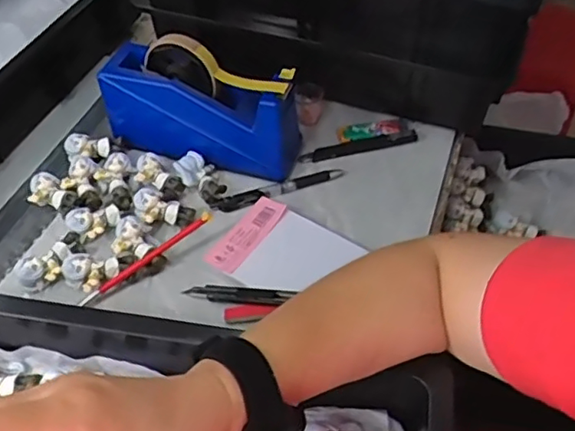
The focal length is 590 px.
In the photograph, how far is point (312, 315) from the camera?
318 mm

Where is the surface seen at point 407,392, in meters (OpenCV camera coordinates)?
(0.085, 0.125, 0.413)

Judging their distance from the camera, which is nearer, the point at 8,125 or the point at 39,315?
the point at 39,315

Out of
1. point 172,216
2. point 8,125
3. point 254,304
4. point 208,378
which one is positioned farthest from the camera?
point 8,125

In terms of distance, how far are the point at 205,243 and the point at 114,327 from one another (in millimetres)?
162

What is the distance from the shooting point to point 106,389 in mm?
257

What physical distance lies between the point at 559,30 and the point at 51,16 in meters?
0.639

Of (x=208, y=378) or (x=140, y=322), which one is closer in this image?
(x=208, y=378)

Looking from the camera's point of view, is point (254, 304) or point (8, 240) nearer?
point (254, 304)

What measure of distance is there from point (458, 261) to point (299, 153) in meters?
0.271

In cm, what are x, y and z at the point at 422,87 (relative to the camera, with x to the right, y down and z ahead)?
(12.9, -12.2, 55.9)

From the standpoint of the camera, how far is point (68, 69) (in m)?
0.680

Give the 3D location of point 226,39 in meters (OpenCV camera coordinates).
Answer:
(-0.064, -0.184, 0.614)

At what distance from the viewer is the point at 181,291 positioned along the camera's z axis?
532mm

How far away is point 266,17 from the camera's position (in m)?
0.586

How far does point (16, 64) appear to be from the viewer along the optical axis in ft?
2.067

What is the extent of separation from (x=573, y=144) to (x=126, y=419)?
53.4cm

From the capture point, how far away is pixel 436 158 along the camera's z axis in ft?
1.943

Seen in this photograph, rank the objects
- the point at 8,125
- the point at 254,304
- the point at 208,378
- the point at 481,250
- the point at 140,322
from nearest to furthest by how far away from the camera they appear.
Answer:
the point at 208,378
the point at 481,250
the point at 140,322
the point at 254,304
the point at 8,125

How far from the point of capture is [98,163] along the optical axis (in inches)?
24.41

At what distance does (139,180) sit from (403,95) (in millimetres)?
277

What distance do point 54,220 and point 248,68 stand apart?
0.254m

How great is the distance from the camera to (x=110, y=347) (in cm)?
45.0
